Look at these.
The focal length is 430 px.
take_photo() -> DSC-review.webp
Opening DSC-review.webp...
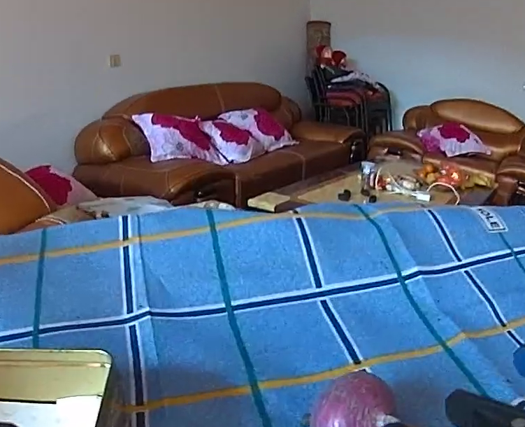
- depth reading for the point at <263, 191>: 250 cm
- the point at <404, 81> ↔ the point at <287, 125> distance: 143 cm
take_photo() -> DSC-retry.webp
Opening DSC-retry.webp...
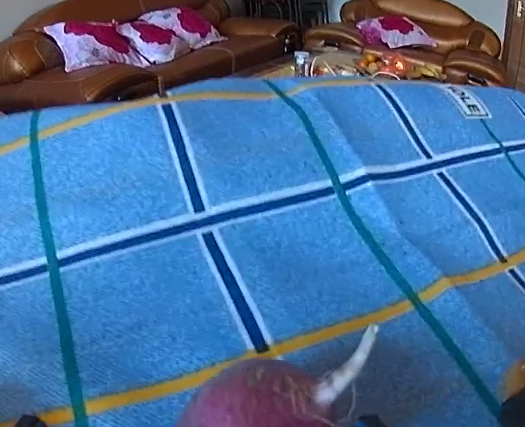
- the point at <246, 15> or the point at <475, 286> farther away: the point at <246, 15>
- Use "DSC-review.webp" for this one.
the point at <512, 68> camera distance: 335 cm
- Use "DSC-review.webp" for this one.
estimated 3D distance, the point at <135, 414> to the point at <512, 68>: 424 cm
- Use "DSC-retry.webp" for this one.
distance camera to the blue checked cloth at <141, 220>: 20 cm
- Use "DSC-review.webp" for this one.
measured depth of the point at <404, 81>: 396 cm
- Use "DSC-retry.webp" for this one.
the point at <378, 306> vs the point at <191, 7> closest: the point at <378, 306>
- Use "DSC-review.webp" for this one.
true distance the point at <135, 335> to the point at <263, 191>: 222 cm
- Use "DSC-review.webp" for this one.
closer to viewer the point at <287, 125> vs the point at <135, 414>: the point at <135, 414>
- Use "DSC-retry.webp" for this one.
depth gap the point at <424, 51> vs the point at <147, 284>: 266 cm
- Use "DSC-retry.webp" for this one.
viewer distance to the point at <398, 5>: 314 cm
